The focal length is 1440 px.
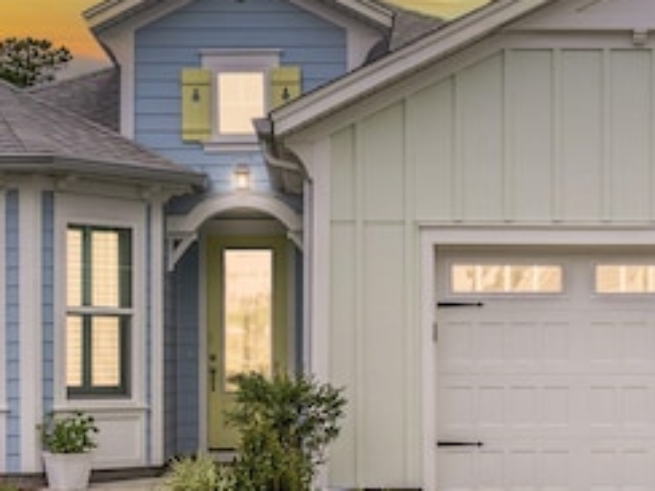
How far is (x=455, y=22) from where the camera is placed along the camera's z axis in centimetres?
1271

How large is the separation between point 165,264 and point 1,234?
7.01ft

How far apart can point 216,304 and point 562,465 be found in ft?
17.4

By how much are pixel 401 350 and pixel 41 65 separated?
2829 cm

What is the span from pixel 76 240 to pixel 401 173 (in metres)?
3.78

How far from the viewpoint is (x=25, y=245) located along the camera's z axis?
1440 cm

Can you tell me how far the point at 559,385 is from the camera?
42.9 ft

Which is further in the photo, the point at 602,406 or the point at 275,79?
the point at 275,79

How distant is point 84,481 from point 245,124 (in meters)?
4.70

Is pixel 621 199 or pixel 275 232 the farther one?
pixel 275 232

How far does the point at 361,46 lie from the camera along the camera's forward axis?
16.8m

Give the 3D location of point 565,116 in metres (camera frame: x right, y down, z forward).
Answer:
(2.16, -1.17, 13.01)

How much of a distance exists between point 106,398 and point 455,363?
401 cm

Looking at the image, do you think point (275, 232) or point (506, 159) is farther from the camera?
point (275, 232)

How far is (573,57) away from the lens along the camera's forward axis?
513 inches

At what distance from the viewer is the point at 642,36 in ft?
42.4

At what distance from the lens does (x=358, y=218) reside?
13012 mm

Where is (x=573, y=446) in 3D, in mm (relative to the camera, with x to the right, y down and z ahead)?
(2235, 1831, 13054)

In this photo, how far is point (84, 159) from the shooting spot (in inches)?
565

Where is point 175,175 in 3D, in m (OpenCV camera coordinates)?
(-1.61, -0.74, 15.41)

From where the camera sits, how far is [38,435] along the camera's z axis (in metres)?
14.4
